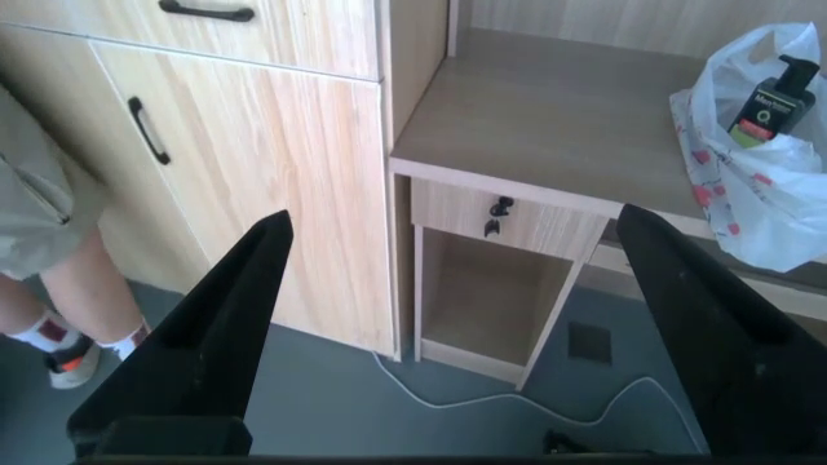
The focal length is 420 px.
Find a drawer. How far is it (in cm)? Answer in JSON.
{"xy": [558, 231], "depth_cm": 59.2}
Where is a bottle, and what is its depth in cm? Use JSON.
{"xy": [779, 102], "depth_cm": 51.8}
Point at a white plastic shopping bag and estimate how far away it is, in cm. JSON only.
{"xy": [759, 185], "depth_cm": 44.6}
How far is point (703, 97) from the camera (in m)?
0.538
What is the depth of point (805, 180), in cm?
41.5
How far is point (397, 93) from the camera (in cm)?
53.5
